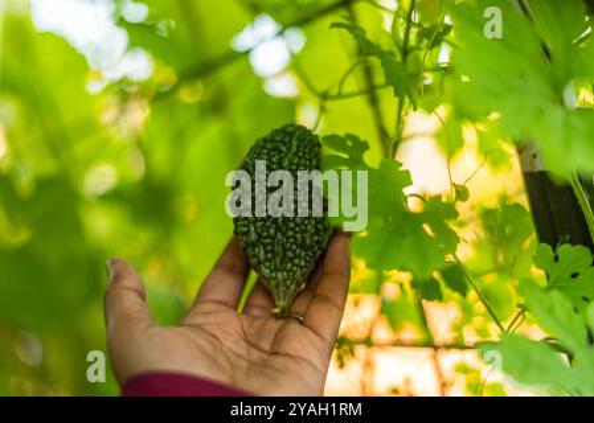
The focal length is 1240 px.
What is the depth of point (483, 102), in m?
0.576
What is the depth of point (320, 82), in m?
1.003
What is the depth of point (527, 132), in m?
0.577
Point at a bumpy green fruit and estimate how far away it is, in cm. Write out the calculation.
Position in the image: (283, 233)
Edge pixels: (281, 313), (287, 124)
Size in the image = √((287 − 281)² + (313 − 124)²) = 189 px
True size ≈ 11.5 cm
Depth = focal length × true size / size in the image = 1240 × 11.5 / 189 = 75.4 cm
